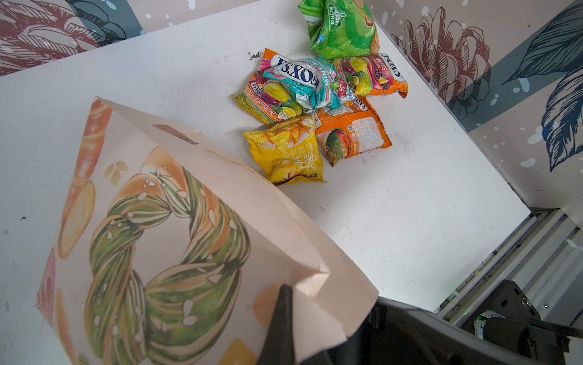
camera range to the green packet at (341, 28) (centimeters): 39.7
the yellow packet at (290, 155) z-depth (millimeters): 345
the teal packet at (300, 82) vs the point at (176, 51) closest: teal packet at (300, 82)
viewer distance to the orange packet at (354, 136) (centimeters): 37.2
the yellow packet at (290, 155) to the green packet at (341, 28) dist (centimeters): 26.0
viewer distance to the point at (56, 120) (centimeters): 35.2
